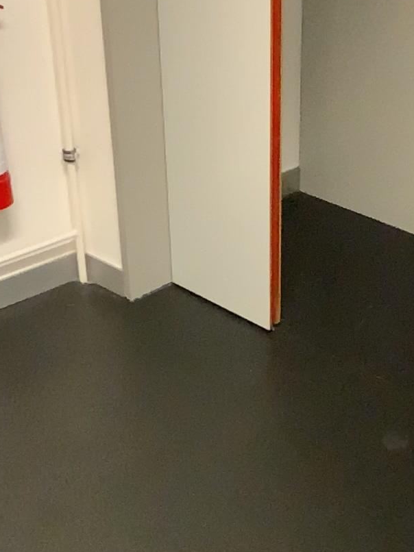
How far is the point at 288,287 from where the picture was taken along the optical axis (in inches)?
117

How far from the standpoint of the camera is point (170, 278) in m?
2.96

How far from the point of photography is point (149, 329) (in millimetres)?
2808

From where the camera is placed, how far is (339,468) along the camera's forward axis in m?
2.26

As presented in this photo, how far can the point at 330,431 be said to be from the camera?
7.79 feet

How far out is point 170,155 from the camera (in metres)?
2.81

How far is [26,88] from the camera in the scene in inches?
110

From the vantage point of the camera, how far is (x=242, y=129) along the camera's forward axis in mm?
2614
